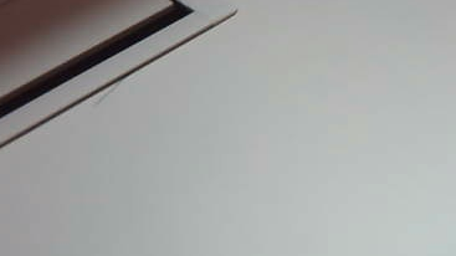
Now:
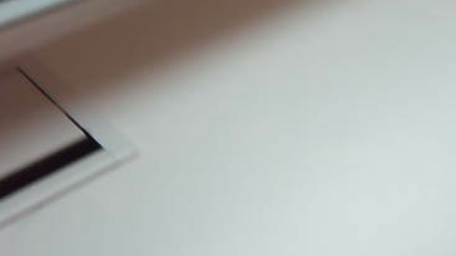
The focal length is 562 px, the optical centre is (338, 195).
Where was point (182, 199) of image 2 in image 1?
[296, 48]
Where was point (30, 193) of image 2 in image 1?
[109, 66]
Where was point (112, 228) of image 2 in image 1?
[209, 88]
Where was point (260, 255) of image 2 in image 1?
[413, 95]
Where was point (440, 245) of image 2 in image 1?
out of view
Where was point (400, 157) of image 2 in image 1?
out of view
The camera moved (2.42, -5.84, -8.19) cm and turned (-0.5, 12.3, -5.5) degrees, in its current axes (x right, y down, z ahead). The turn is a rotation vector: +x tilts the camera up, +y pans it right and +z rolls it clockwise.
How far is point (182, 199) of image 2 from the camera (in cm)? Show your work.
Match in image 1: (296, 48)
Lens distortion: small
Without the rotation = (296, 48) rotated by (0.5, -12.3, 5.5) degrees = (186, 28)
Parallax in y = 28 - 199 = -171 px
Pixels from centre = 28 - 195 = -167 px
Depth = (focal length * move down - pixels from centre * move ahead) / parallax = (562 * (-5.84) - (-167) * (-8.19)) / (-171) = (-3282.08 - 1367.73) / (-171) = -4649.81 / (-171) = 27.2 cm
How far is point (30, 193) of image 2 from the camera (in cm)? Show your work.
Match in image 1: (109, 66)
Lens distortion: small
Without the rotation = (109, 66) rotated by (0.5, -12.3, 5.5) degrees = (-32, 15)
Parallax in y = 15 - 193 = -178 px
Pixels from centre = 15 - 195 = -180 px
Depth = (focal length * move down - pixels from centre * move ahead) / parallax = (562 * (-5.84) - (-180) * (-8.19)) / (-178) = (-3282.08 - 1474.2) / (-178) = -4756.28 / (-178) = 26.7 cm
